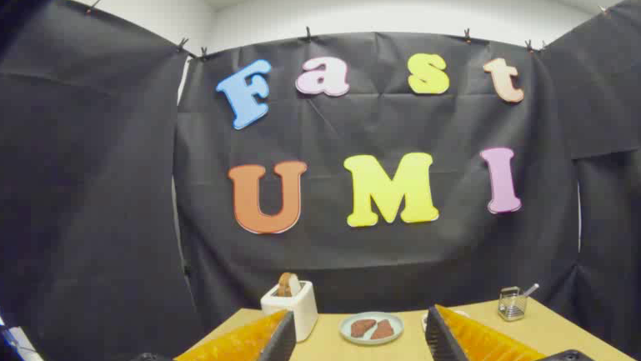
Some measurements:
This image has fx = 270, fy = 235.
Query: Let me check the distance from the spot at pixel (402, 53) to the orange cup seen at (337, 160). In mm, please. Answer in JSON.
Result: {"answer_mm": null}
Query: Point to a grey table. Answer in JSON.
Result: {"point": null}
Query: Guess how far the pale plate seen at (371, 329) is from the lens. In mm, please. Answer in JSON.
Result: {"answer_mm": 685}
